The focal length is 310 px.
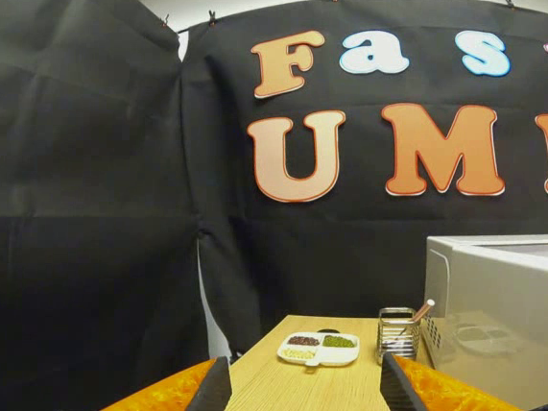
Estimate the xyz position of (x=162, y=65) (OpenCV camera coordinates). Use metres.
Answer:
(-0.445, -0.630, 1.045)

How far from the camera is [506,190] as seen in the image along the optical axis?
2.435ft

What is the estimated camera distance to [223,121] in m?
1.117

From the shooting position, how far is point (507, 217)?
73.8 centimetres

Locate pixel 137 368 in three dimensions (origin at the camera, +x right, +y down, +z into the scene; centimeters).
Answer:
(-38.6, 49.1, 67.1)

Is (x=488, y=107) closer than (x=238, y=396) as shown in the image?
No

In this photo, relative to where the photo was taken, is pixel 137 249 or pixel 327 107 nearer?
pixel 137 249

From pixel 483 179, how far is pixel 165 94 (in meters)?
1.136

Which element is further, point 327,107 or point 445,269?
point 327,107

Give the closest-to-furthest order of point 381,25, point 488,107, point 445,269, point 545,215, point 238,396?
point 238,396 → point 445,269 → point 545,215 → point 488,107 → point 381,25

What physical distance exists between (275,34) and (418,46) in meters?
0.553

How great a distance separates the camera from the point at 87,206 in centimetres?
65.4

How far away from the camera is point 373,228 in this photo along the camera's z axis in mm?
875

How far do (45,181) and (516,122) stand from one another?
1329mm

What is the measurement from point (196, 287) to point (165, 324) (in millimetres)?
207

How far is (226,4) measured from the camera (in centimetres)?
117.6

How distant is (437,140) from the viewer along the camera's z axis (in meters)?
0.822

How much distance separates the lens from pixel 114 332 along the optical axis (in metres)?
0.641

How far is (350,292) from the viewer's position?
2.946 feet

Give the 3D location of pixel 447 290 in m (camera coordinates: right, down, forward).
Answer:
(0.273, 0.149, 0.410)

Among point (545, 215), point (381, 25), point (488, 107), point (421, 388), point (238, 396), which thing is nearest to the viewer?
point (421, 388)

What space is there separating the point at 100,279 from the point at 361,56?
3.638 feet

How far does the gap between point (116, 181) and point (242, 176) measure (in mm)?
436
